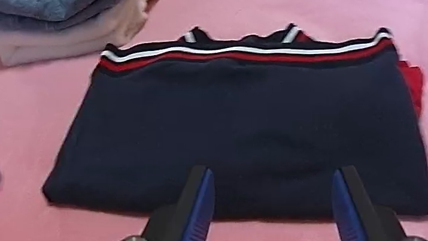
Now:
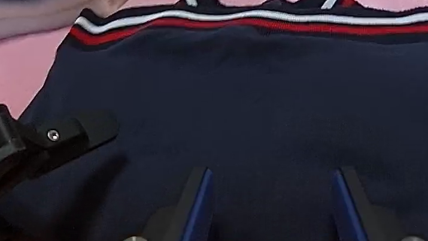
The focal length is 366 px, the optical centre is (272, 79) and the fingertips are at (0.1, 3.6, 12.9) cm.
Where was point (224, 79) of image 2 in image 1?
[212, 95]
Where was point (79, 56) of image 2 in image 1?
[108, 80]
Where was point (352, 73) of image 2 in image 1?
[295, 90]
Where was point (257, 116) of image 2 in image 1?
[233, 118]
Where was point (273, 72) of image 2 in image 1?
[245, 91]
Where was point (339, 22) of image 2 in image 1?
[294, 53]
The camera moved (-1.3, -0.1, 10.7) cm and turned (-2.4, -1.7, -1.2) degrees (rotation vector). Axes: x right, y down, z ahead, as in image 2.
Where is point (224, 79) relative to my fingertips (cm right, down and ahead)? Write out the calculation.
In image 1: (212, 95)
Lens distortion: small
Without the rotation = (212, 95) rotated by (2.4, 1.7, 1.2) degrees = (223, 78)
Disparity in x = 223 − 224 = -1 px, too small to triangulate
Estimated depth ≈ 20.8 cm
Right of the camera = (x − centre x) × depth ÷ focal length = (224 − 272) × 20.8 ÷ 366 = -2.7 cm
Down from the camera = (y − centre y) × depth ÷ focal length = (79 − 79) × 20.8 ÷ 366 = 0.0 cm
Offset = (right, down, depth) − fingertips = (-2.7, 0.0, 20.8) − (0.1, 3.6, 12.9) = (-2.8, -3.6, 7.9) cm
Between the fingers? no
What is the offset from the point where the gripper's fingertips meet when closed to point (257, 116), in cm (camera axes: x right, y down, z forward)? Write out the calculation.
In image 1: (233, 118)
Lens distortion: too large to triangulate
Estimated depth ≈ 18.3 cm
Right of the camera = (x − centre x) × depth ÷ focal length = (257 − 272) × 18.3 ÷ 366 = -0.8 cm
Down from the camera = (y − centre y) × depth ÷ focal length = (116 − 79) × 18.3 ÷ 366 = 1.9 cm
Offset = (right, down, depth) − fingertips = (-0.8, 1.9, 18.3) − (0.1, 3.6, 12.9) = (-0.9, -1.7, 5.4) cm
Between the fingers? no
